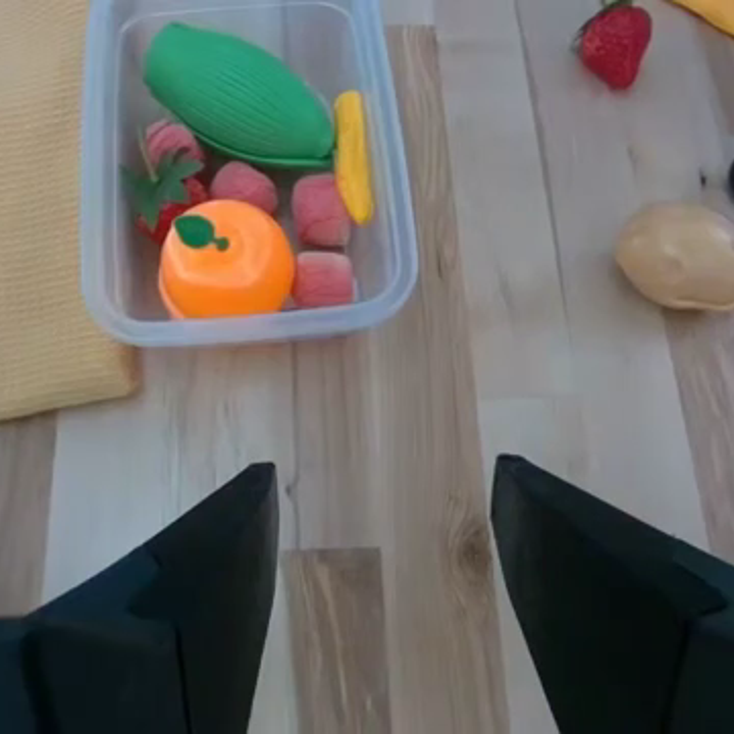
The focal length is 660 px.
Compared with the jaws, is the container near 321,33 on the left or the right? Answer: Left.
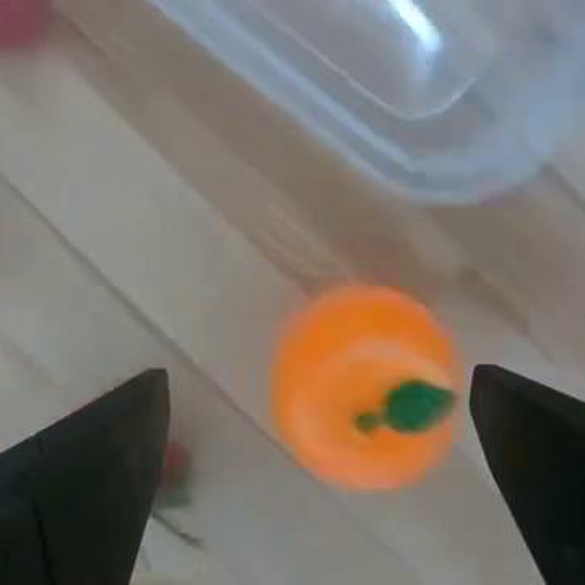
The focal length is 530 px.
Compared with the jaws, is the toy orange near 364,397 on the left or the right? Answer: Right.
